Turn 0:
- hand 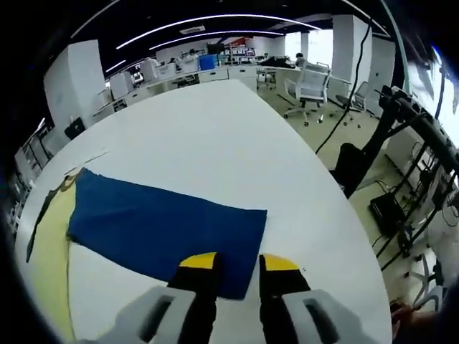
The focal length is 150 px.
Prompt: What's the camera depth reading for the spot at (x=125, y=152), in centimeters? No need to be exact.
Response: 26 centimeters

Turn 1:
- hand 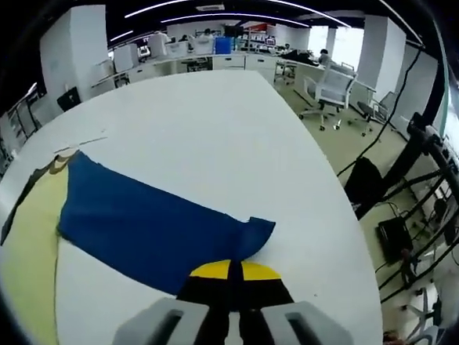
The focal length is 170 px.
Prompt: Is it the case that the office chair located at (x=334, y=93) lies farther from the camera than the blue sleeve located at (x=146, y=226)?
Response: Yep

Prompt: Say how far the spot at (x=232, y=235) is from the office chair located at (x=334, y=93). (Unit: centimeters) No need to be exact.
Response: 217 centimeters

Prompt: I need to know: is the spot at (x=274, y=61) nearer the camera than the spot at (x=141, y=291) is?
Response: Nope

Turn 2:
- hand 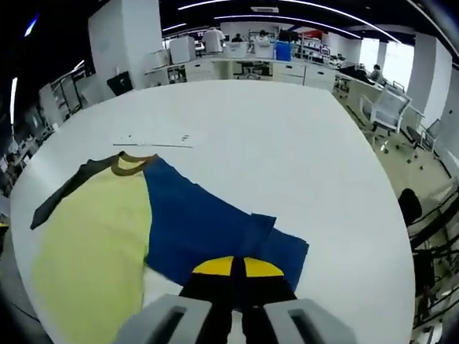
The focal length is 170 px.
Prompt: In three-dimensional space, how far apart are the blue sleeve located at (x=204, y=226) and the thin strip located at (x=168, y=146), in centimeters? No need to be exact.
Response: 23 centimeters

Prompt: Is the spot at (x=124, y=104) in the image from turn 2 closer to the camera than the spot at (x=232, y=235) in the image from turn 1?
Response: Nope

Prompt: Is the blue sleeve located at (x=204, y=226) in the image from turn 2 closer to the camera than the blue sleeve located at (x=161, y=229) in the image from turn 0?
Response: Nope

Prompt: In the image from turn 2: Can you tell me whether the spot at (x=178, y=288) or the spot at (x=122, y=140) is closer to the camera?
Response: The spot at (x=178, y=288)

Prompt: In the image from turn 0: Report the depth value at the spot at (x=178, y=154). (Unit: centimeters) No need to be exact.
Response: 22 centimeters

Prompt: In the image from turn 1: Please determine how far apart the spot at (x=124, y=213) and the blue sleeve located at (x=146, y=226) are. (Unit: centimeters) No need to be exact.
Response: 4 centimeters

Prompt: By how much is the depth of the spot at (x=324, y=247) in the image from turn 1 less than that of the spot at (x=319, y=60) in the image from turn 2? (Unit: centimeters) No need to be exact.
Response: 366 centimeters

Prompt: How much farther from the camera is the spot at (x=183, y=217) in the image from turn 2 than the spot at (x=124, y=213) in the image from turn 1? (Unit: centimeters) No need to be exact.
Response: 6 centimeters

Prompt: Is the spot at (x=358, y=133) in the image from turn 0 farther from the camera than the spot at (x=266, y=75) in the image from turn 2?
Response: Nope

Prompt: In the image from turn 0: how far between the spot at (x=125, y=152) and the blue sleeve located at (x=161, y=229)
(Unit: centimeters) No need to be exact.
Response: 23 centimeters

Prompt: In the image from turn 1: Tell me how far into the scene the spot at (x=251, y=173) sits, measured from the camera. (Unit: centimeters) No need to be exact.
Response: 21 centimeters

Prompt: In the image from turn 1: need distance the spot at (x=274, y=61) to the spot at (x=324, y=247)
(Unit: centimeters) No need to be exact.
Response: 223 centimeters

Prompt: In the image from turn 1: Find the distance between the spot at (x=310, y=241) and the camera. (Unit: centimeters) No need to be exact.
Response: 15 centimeters

